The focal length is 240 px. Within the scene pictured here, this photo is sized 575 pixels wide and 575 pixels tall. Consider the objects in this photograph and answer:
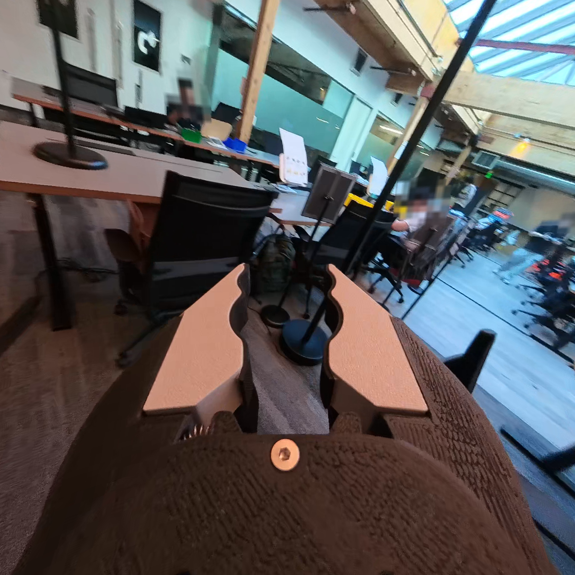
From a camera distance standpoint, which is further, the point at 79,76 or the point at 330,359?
the point at 79,76

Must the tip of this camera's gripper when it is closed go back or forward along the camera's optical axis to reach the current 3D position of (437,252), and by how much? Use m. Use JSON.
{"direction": "forward", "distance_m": 2.191}

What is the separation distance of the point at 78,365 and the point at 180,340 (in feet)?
4.861

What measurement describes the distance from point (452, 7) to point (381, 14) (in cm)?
205.8

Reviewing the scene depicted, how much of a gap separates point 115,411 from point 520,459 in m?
2.466

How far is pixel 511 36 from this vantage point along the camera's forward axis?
4.929 m

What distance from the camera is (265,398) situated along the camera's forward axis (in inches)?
52.44

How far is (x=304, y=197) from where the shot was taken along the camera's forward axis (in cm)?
230.9

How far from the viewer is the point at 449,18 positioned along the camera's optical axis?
196.12 inches

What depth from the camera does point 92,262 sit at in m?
1.719

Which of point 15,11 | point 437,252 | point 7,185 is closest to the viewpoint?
point 7,185

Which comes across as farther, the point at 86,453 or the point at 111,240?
the point at 111,240

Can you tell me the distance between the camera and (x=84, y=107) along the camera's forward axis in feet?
7.065

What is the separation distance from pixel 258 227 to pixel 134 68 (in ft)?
17.205

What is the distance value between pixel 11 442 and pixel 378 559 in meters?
1.408

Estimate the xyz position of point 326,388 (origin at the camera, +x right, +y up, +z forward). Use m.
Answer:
(0.012, -0.031, 0.075)

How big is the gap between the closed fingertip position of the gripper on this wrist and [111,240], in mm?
1115

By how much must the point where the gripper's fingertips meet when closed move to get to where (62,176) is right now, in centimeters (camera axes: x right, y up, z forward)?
(-85.6, 41.0, 76.6)

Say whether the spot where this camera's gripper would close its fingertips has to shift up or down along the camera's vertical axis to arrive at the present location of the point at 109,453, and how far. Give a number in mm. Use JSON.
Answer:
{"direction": "down", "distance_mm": 51}

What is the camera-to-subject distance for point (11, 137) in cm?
103.8

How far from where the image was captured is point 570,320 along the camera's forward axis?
11.374 feet

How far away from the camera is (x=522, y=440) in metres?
1.718

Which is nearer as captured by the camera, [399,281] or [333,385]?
[333,385]

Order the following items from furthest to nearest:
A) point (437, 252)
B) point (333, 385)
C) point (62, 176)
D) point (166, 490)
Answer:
point (437, 252), point (62, 176), point (333, 385), point (166, 490)

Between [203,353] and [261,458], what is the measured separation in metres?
0.038

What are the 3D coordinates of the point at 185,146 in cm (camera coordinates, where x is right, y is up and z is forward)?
(-117.1, 161.4, 276.3)

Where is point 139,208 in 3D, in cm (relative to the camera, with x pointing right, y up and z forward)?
(-62.6, 33.2, 102.0)
